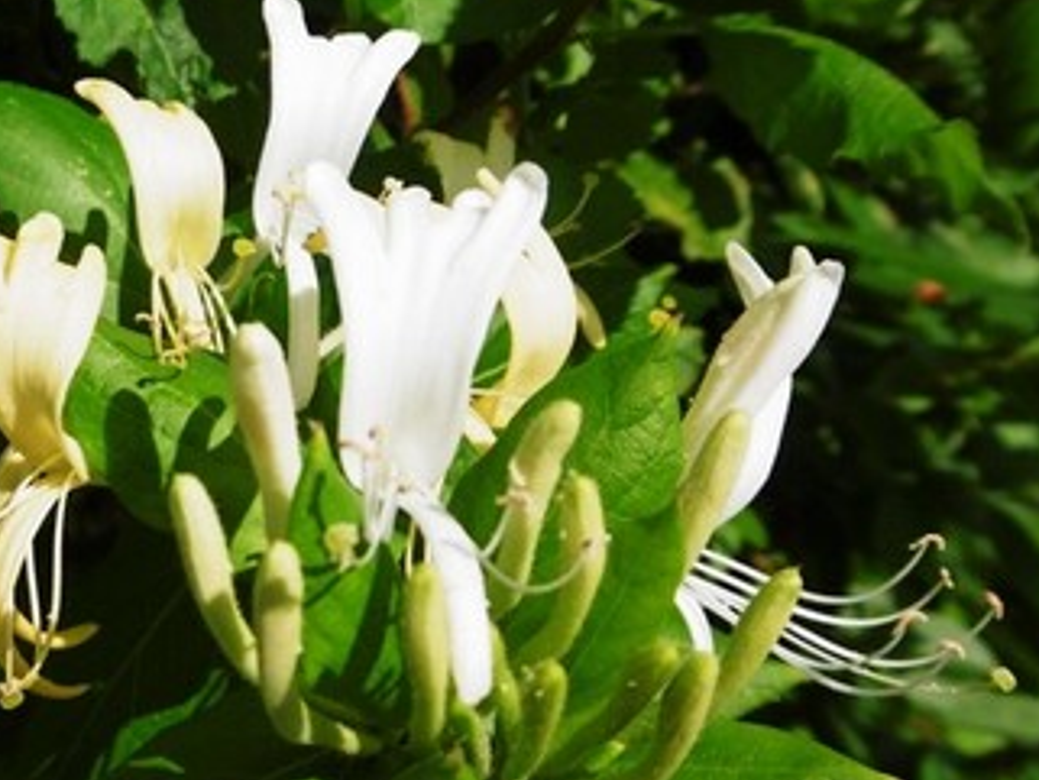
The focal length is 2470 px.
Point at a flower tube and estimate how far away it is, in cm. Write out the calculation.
Pixel: (422, 364)
Opposite edges: (409, 189), (467, 700)
Span in pixels = sqrt((467 - 409)^2 + (700 - 189)^2) = 514 px
Actual span: about 3.4 cm
Distance = focal length * actual span / span in pixels = 2470 * 3.4 / 514 = 16.3 cm
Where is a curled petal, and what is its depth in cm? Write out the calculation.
Pixel: (315, 108)
Opposite edges: (267, 244), (351, 33)
Span in pixels = sqrt((351 - 267)^2 + (244 - 33)^2) = 227 px
Actual span: about 1.7 cm
Distance = focal length * actual span / span in pixels = 2470 * 1.7 / 227 = 18.5 cm
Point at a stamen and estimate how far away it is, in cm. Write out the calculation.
Pixel: (830, 623)
Opposite edges: (678, 600), (966, 645)
Span in pixels = sqrt((966 - 678)^2 + (645 - 600)^2) = 291 px
Actual span: about 2.3 cm
Distance = focal length * actual span / span in pixels = 2470 * 2.3 / 291 = 19.5 cm
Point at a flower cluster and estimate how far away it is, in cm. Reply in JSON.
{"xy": [386, 435], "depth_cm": 16.7}
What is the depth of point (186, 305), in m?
0.185
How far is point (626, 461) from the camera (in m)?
0.176
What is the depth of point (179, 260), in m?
0.187
